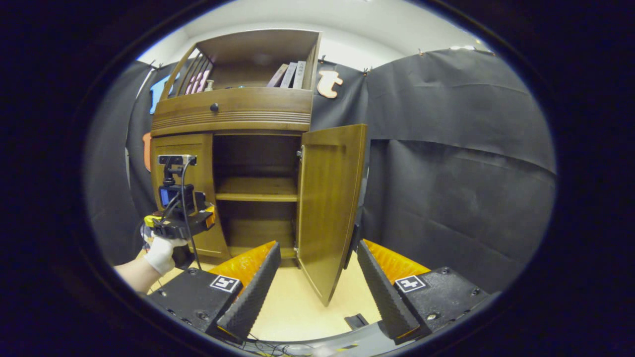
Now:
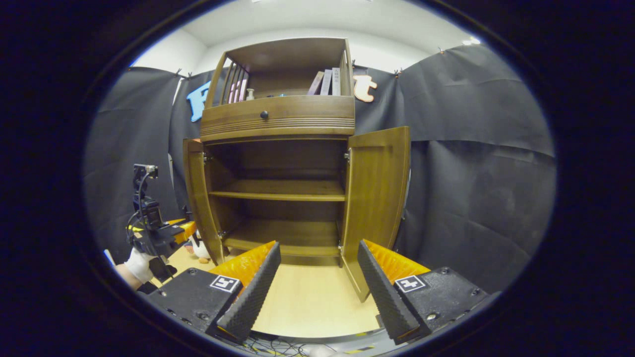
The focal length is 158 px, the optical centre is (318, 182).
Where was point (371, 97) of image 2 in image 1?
[334, 93]
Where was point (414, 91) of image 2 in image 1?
[380, 90]
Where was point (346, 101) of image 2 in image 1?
[304, 95]
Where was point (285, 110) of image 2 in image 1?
[237, 102]
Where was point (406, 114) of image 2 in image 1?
[368, 113]
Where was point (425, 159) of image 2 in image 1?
[384, 158]
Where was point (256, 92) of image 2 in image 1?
[216, 84]
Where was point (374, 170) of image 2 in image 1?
[326, 171]
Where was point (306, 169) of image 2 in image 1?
[259, 167]
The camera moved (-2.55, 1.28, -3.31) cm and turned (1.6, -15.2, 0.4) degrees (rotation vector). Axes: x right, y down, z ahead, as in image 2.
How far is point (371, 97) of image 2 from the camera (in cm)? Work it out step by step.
In image 1: (334, 93)
Lens distortion: too large to triangulate
Estimated depth ≈ 101.6 cm
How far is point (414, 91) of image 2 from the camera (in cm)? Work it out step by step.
In image 1: (380, 90)
Lens distortion: too large to triangulate
Estimated depth ≈ 82.9 cm
